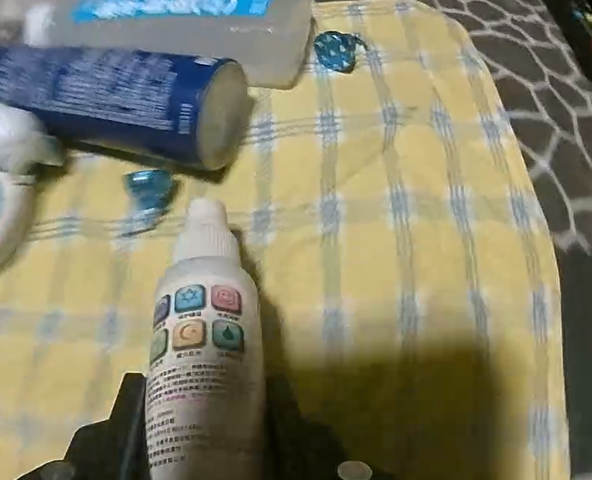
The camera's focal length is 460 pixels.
> In this picture, how far from the camera is the white dropper bottle @ [207, 357]?
1: 5 cm
2: 10 cm
2: 10 cm
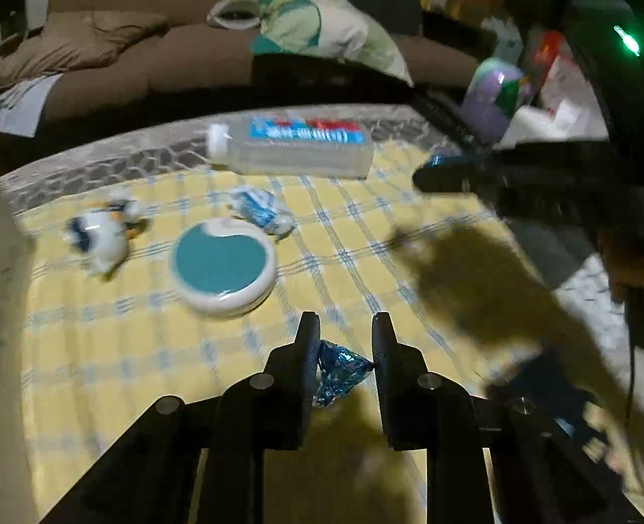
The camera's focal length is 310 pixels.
> In this picture, how far from the camera is the blue foil candy @ [337, 368]?
1: 12 cm
2: 26 cm
3: 56 cm
1: 12 cm
